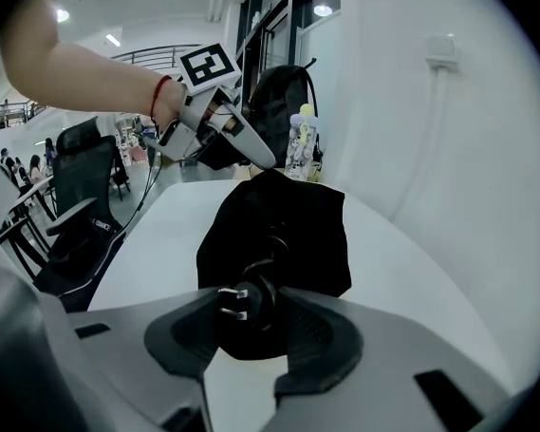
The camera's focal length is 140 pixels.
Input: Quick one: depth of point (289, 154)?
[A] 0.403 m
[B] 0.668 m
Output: [A]
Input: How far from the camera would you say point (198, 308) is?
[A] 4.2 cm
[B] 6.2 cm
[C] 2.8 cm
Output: [B]
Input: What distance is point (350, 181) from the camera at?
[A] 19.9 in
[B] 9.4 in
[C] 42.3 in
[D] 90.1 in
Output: [A]
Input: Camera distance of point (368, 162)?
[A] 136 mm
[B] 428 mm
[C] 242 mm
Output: [B]
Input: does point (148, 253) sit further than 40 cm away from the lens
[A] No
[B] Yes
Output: [A]
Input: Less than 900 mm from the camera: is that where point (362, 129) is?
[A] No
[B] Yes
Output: [B]
